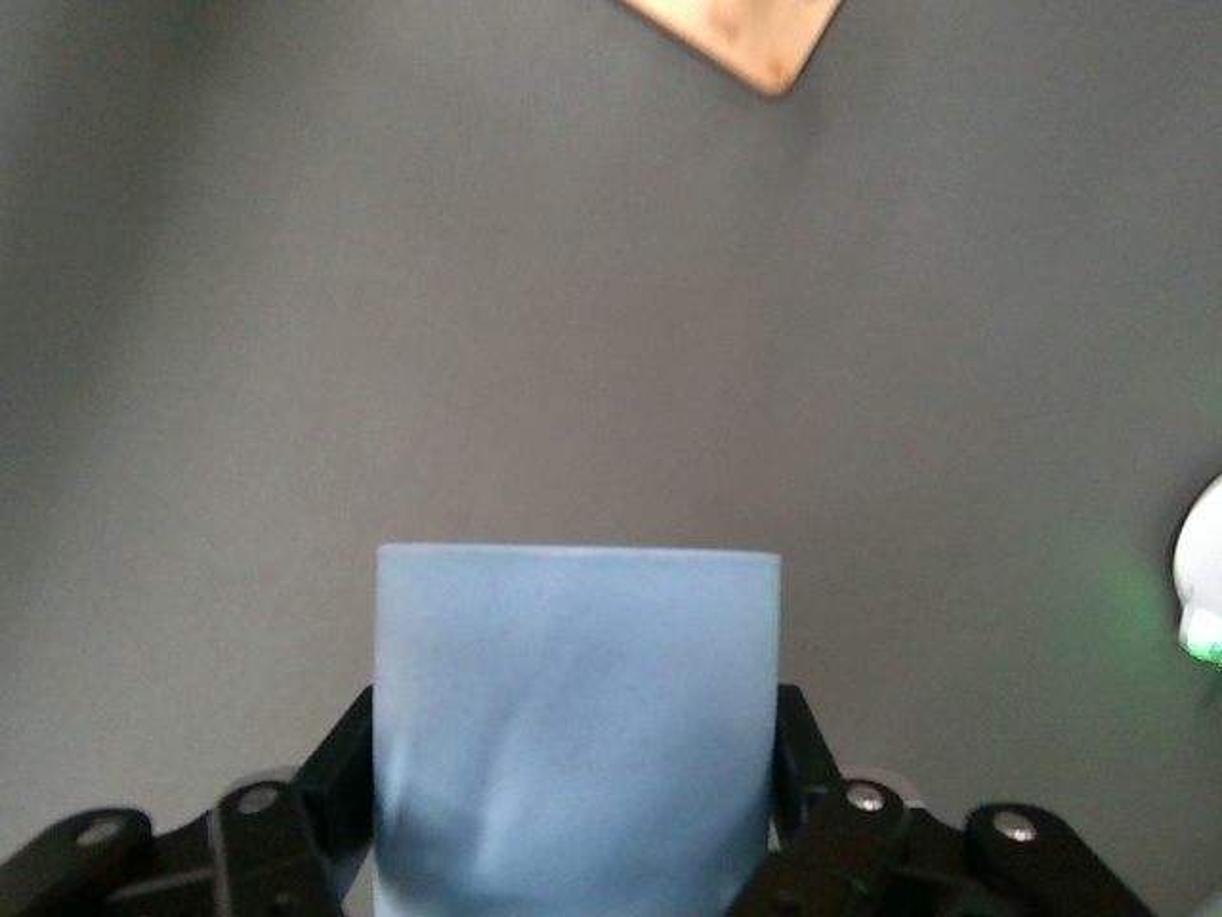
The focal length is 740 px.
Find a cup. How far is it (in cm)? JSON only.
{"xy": [575, 698], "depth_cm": 11.5}
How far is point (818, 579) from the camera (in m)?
0.559
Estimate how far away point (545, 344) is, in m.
0.510
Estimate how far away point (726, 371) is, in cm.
51.2
